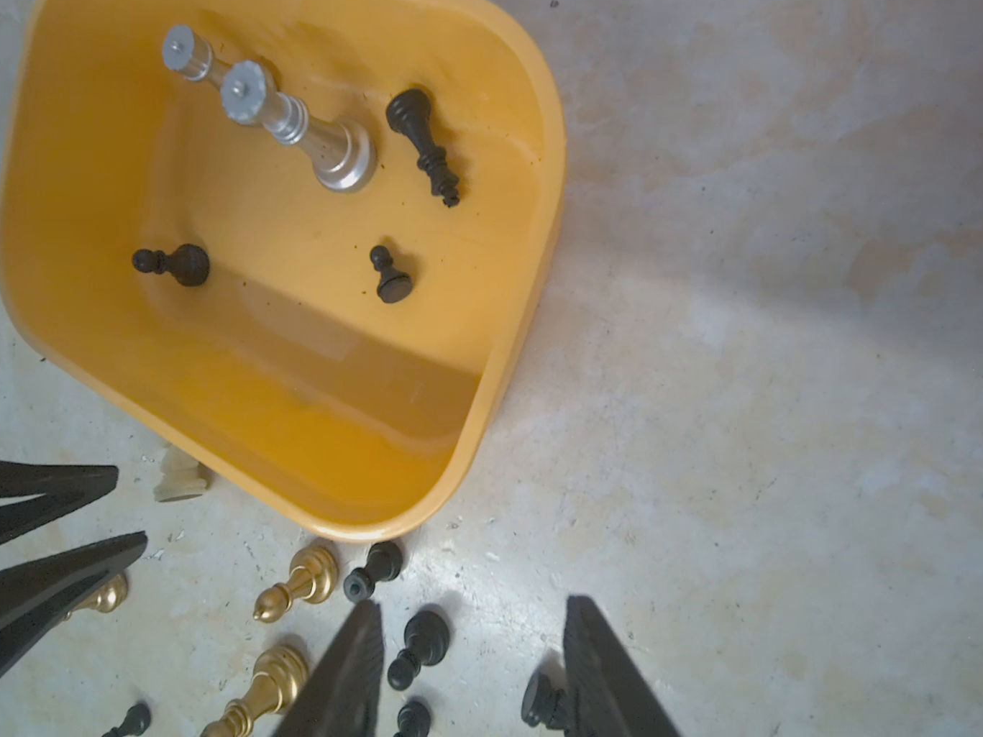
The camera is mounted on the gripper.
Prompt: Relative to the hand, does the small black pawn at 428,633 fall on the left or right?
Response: Confirmed: left.

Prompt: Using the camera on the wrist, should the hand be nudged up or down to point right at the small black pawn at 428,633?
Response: Direction: down.

